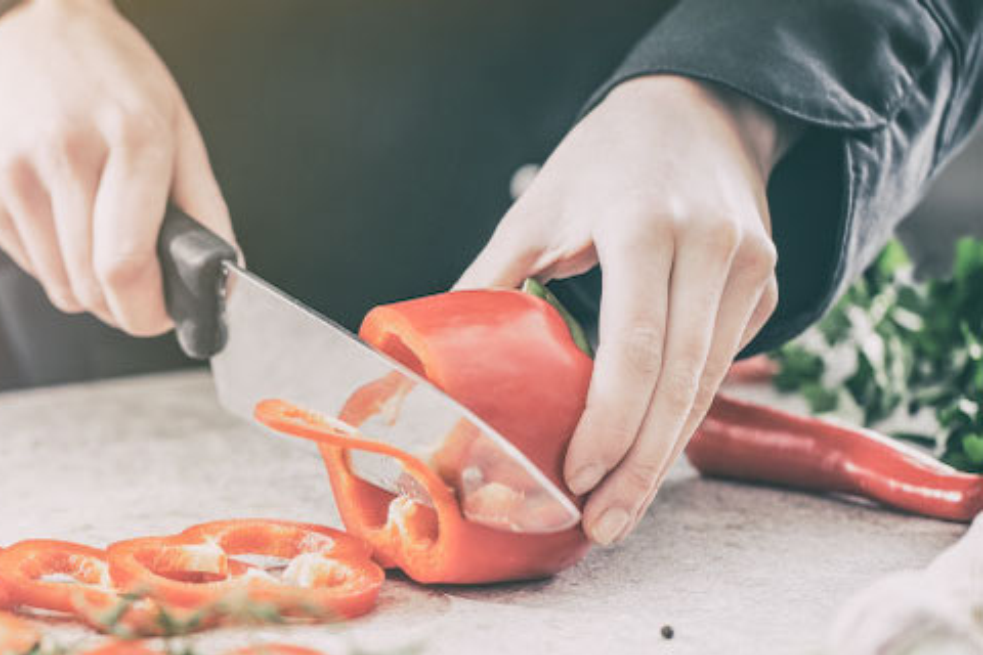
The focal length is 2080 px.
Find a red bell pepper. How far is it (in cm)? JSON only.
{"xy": [498, 389], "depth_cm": 68.7}
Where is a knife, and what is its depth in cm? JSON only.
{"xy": [330, 375], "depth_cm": 73.2}
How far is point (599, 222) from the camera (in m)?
0.72
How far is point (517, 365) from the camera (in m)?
0.69
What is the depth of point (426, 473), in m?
0.70
